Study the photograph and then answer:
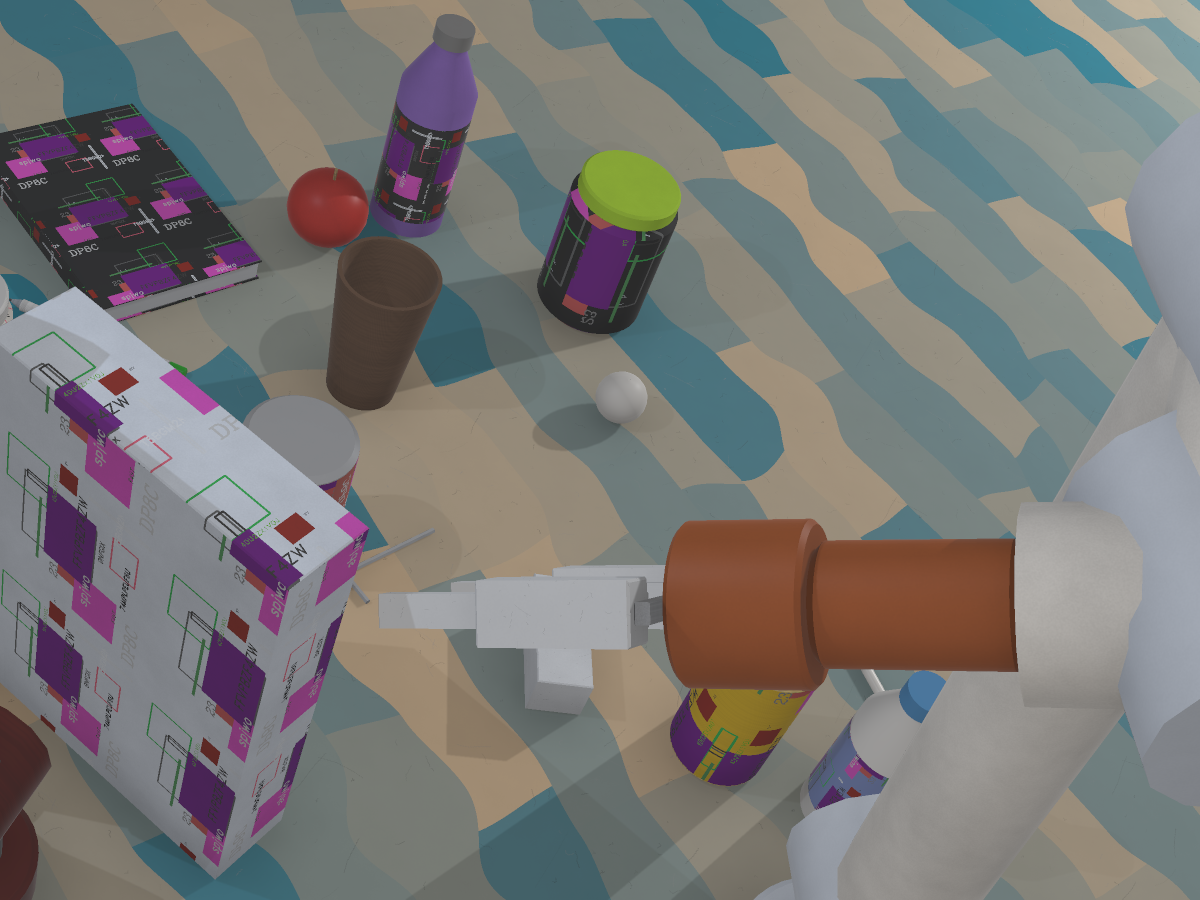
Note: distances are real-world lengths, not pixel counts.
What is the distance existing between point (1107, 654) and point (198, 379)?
78.9 cm

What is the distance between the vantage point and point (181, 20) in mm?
1435

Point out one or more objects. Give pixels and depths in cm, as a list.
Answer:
- box [161, 579]: 79.7 cm
- hex key [385, 554]: 111.6 cm

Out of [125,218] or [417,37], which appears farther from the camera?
[417,37]

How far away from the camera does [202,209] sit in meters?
1.261

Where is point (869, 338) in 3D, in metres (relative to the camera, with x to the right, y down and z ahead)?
(0.233, -0.096, 1.422)

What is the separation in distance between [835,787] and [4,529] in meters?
0.525

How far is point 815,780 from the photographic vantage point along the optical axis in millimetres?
1065

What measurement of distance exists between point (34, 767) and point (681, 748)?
416 mm

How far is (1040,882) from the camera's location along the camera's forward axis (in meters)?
1.098

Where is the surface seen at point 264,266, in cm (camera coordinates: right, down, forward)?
(-25.9, -14.1, 126.7)

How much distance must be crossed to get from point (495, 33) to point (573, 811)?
821 mm

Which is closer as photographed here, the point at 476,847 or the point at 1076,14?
the point at 476,847

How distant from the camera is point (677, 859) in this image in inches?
40.53

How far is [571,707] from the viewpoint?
1071 millimetres

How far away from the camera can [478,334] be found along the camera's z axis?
1.286m

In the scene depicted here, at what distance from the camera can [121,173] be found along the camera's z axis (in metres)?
1.261

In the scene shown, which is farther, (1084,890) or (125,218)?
(125,218)
